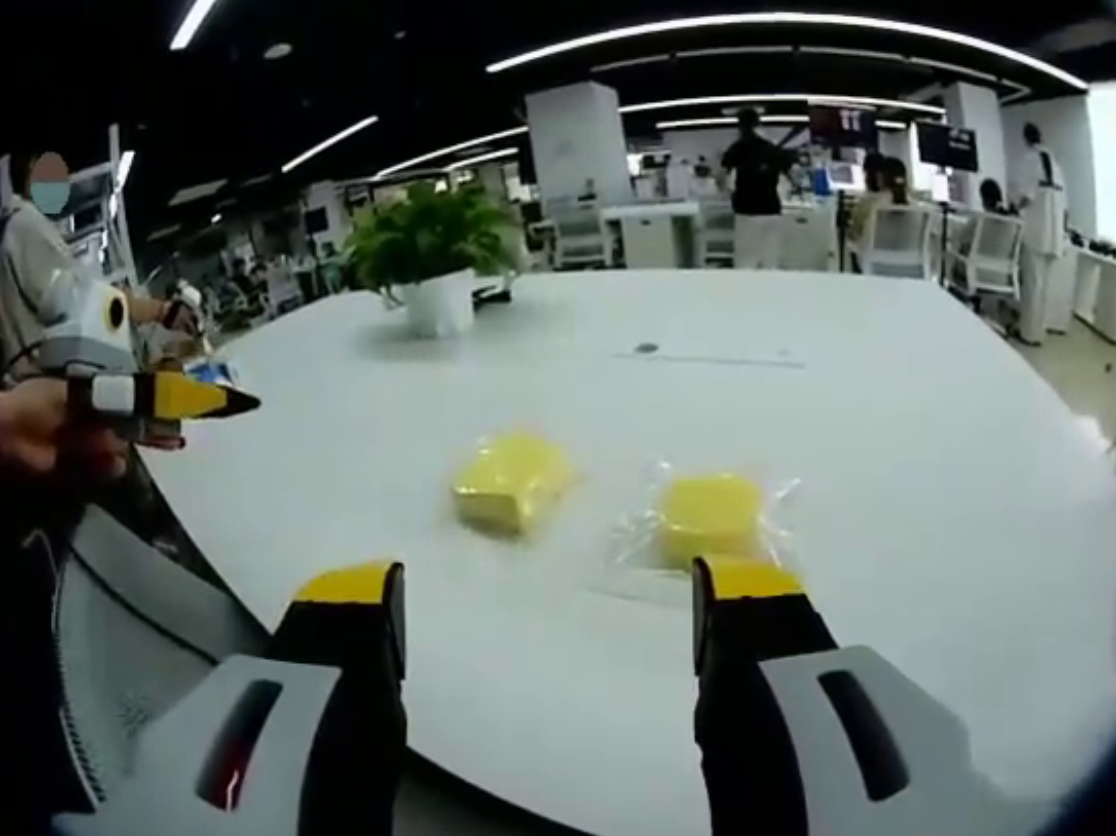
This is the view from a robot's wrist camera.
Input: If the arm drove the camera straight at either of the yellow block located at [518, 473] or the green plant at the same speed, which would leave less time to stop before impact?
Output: The yellow block.
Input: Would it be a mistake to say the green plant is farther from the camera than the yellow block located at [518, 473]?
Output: No.
